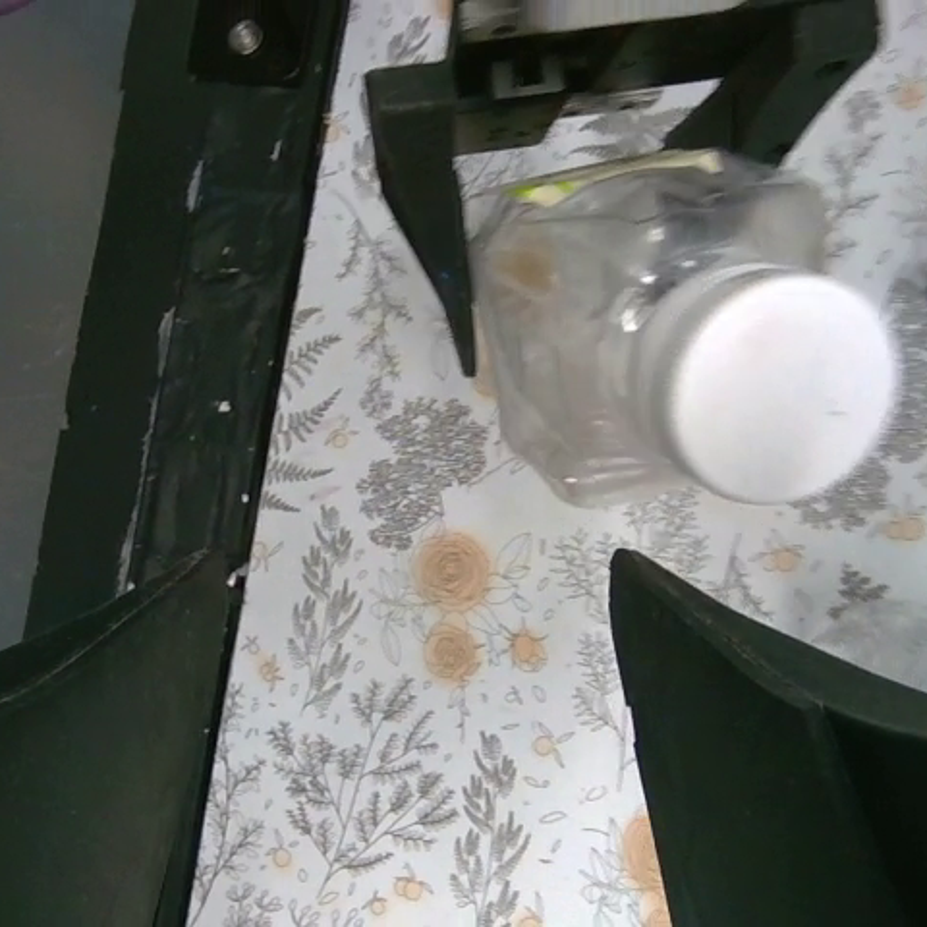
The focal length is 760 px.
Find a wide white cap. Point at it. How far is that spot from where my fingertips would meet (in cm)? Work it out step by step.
Where the fingertips would meet: at (416, 569), depth ≈ 14.9 cm
Wide white cap: at (781, 385), depth ≈ 12.3 cm
Forward = object depth - fingertip depth = 12.3 - 14.9 = -2.6 cm
Right of the fingertips ≈ 6.0 cm
Down from the fingertips ≈ -3.3 cm
Distance = √(forward² + right² + down²) = √((-2.6)² + 6.0² + (-3.3)²) = 7.3 cm
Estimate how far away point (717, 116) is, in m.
0.222
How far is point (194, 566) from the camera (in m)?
0.131
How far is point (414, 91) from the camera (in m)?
0.177
